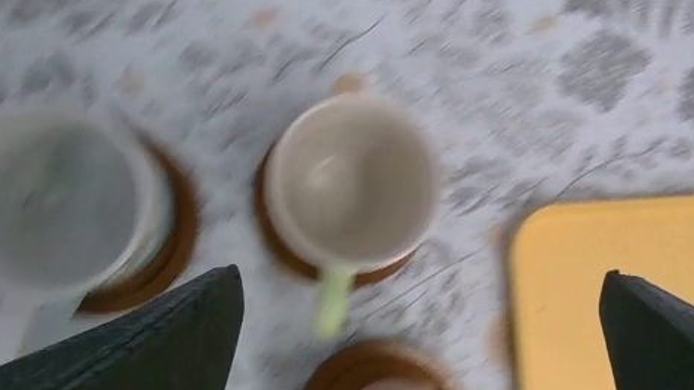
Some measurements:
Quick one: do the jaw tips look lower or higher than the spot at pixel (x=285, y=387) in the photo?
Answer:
higher
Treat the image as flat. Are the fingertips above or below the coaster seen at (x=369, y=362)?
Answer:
above
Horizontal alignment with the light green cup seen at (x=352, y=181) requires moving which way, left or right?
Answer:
left
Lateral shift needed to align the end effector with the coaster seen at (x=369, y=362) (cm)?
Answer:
left 3.6cm
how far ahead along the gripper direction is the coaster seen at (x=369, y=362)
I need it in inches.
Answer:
3.9in
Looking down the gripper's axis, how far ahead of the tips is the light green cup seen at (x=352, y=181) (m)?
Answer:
0.188m
